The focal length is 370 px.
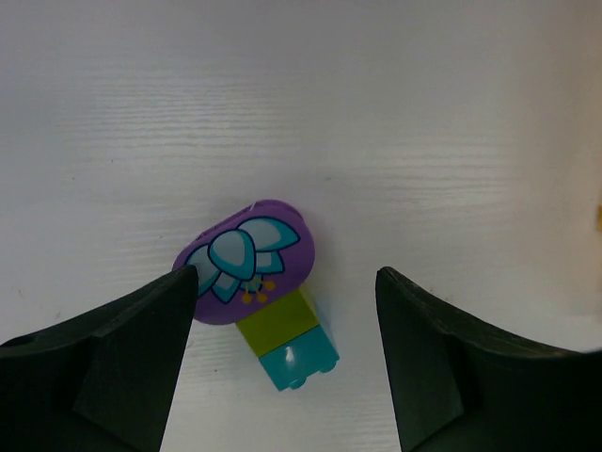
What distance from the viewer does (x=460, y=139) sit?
17.9 centimetres

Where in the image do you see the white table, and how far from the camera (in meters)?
(301,113), 0.171 meters

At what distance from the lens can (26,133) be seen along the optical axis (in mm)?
165

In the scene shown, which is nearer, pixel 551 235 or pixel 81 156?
pixel 81 156

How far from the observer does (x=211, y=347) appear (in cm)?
18.9

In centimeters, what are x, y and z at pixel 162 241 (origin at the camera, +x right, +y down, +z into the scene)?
(-6.5, 0.5, 17.8)

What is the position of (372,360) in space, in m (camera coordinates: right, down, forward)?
(0.040, 0.069, 0.197)

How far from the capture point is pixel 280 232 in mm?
149

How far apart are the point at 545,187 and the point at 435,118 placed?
0.07 metres

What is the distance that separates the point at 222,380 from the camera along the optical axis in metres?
0.19

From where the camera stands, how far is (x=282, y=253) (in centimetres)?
15.0

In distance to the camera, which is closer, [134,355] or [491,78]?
[134,355]

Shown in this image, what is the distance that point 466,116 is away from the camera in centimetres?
17.7

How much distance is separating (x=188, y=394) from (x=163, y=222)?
92 millimetres

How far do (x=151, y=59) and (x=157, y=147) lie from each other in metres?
0.04

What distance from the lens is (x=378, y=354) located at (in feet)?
0.65

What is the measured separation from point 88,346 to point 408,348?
0.263ft
